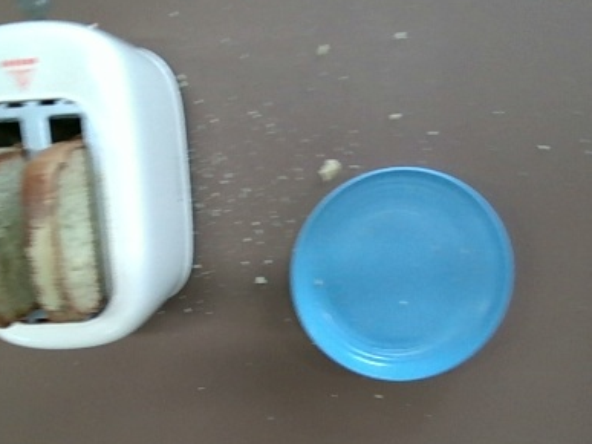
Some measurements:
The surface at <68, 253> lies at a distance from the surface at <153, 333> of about 9.6 inches.
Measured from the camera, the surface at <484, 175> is 21.6 inches away.
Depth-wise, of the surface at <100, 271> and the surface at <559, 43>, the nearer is the surface at <100, 271>.
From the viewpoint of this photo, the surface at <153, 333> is 22.6 inches away.
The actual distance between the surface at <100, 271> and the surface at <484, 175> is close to 13.7 inches.
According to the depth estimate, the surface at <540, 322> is 22.3 inches from the camera.
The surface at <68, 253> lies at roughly 13.7 inches from the camera.
